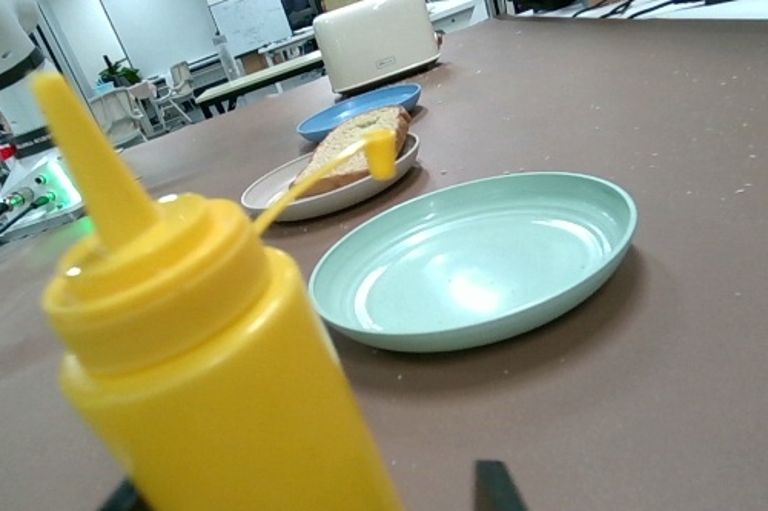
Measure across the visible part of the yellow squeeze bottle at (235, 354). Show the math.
Physical size ≈ 4.3 cm
Edge pixels: (86, 420), (317, 319)
Size in the image = √((317 − 86)² + (420 − 319)²) = 252 px
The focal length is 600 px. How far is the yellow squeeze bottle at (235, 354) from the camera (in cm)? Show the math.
Distance = focal length × physical size ÷ size in the image = 600 × 4.3 ÷ 252 = 10.2 cm
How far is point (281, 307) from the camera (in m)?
0.104
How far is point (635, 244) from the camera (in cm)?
34.8
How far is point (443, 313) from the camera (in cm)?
33.5
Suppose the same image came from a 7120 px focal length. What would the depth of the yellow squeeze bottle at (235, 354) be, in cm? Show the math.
Distance = focal length × physical size ÷ size in the image = 7120 × 4.3 ÷ 252 = 121.5 cm
